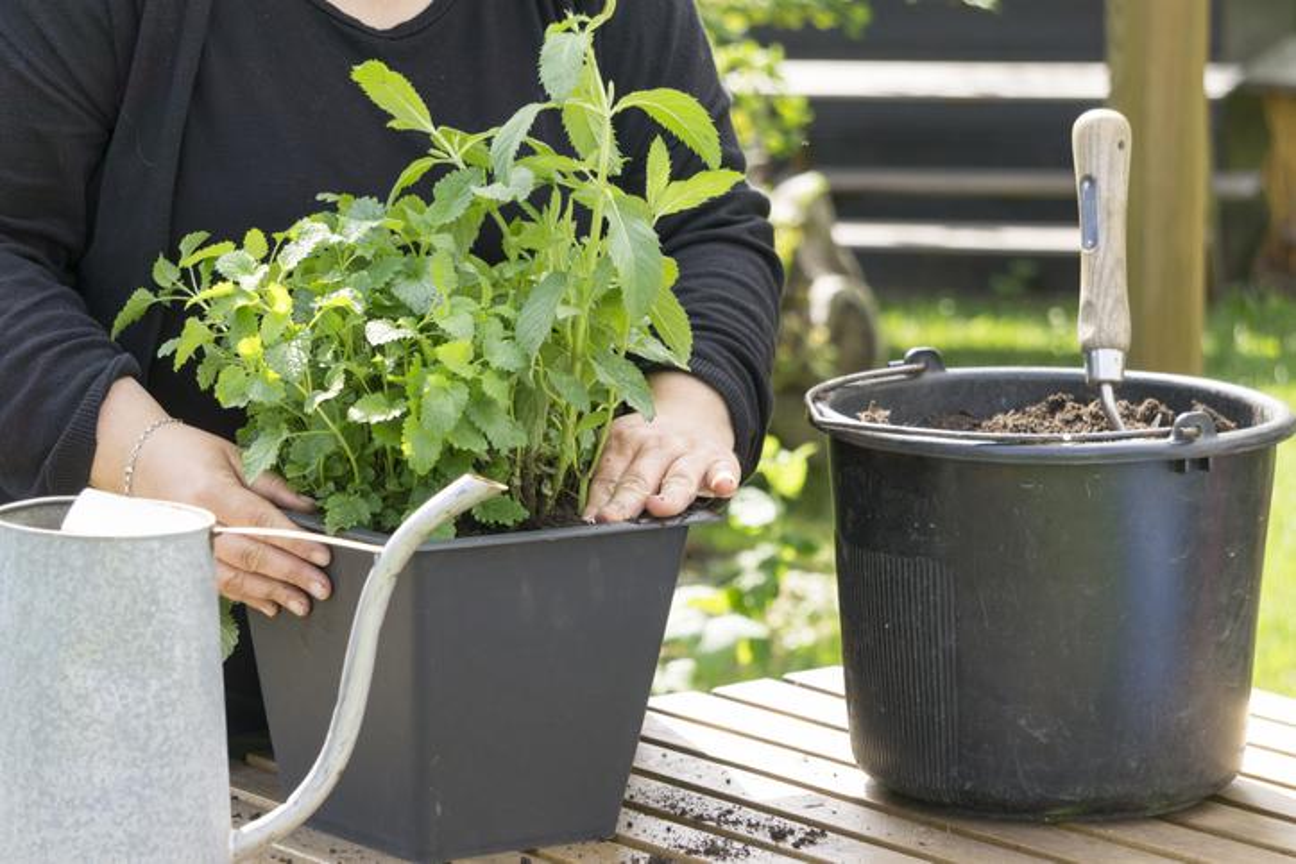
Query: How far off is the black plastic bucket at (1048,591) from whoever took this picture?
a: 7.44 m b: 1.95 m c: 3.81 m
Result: b
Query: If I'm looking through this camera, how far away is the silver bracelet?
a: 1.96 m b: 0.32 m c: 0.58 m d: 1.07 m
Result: a
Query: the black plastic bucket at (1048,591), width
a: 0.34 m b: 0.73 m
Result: a
